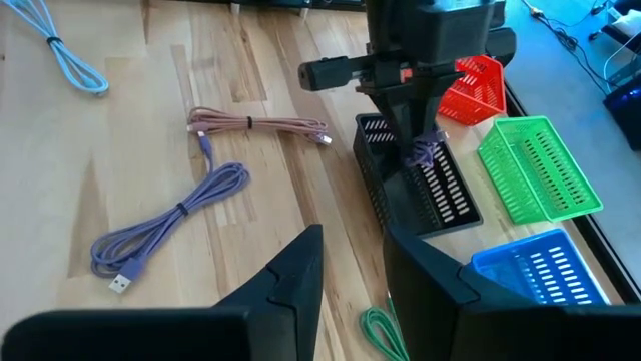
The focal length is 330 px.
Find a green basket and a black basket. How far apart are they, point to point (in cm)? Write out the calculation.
Green basket: at (546, 192), depth ≈ 48.8 cm
Black basket: at (422, 200), depth ≈ 41.9 cm
Offset in the image plane ≈ 21.0 cm
Depth offset = 48.8 - 41.9 = 6.9 cm
Total distance = √(offset in the image plane² + depth offset²) = √(21.0² + 6.9²) = 22.1 cm
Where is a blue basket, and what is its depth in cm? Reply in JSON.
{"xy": [535, 266], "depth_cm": 41.4}
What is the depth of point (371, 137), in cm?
41.1
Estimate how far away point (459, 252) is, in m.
0.403
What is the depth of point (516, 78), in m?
2.268
